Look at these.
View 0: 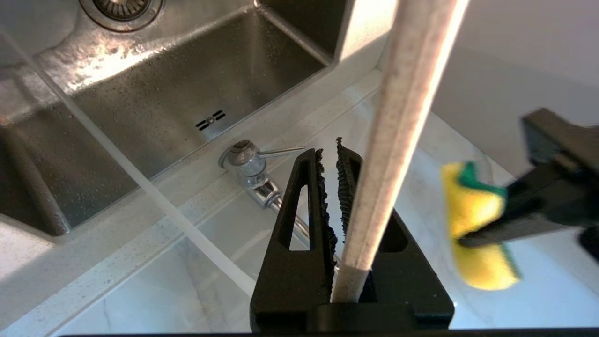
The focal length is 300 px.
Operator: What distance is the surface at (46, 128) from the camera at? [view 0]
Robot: It's 44.2 cm away.
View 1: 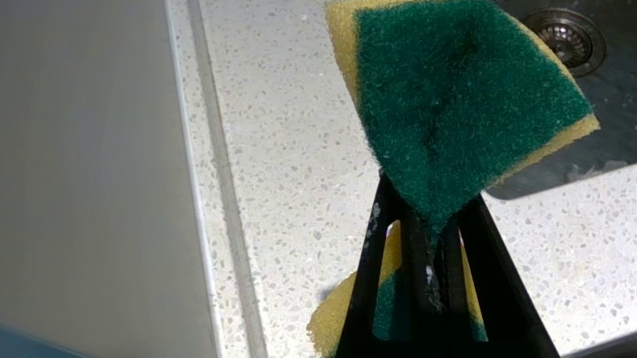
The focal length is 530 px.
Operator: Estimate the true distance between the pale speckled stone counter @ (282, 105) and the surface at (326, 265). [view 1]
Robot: That's roughly 11.3 cm.
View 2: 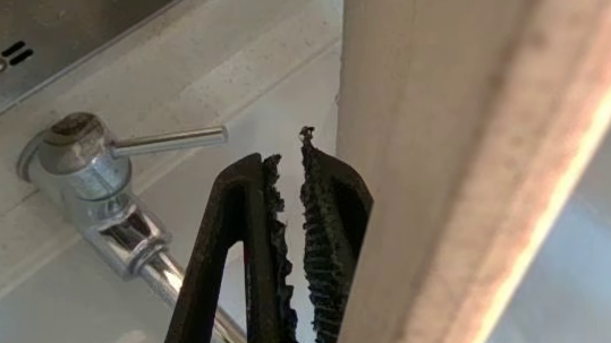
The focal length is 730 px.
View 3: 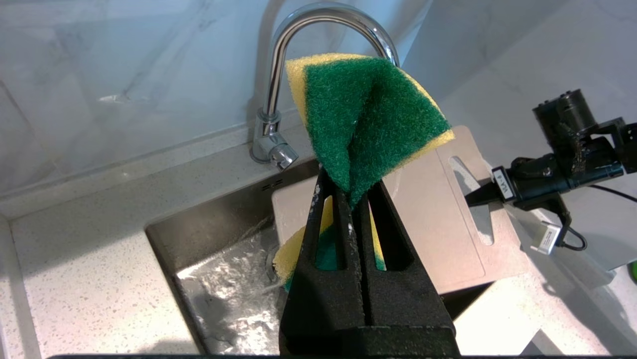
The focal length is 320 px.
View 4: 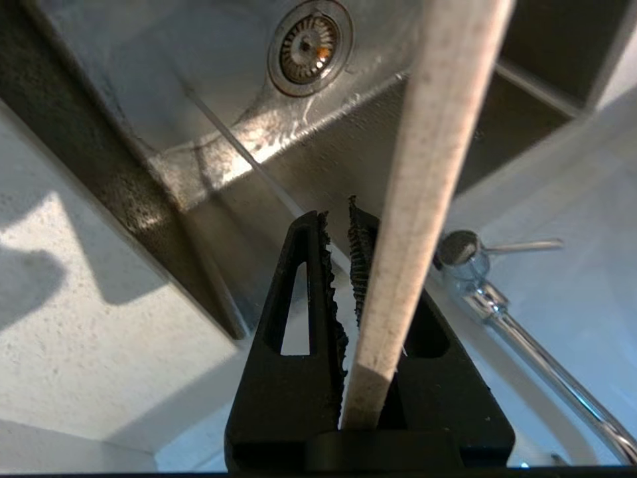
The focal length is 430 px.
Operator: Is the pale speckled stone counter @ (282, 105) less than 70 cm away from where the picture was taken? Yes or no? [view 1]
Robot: yes
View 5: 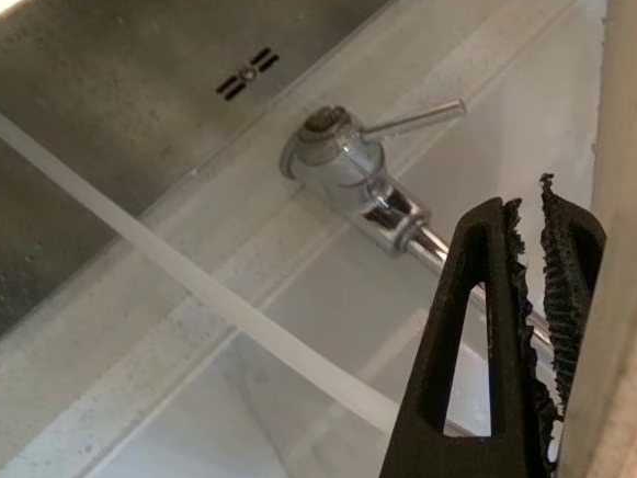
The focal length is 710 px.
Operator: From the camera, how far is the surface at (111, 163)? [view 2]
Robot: Roughly 50.8 cm from the viewpoint.
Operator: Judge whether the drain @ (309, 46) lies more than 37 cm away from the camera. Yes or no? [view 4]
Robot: yes
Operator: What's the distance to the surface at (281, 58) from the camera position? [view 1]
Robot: About 36.4 cm from the camera.
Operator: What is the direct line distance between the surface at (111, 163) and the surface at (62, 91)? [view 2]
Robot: Estimated: 6.2 cm.
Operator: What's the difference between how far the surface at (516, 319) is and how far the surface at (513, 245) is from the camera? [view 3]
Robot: The surface at (516, 319) is farther by 8.3 cm.
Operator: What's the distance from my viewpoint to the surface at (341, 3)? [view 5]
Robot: The depth is 55.9 cm.
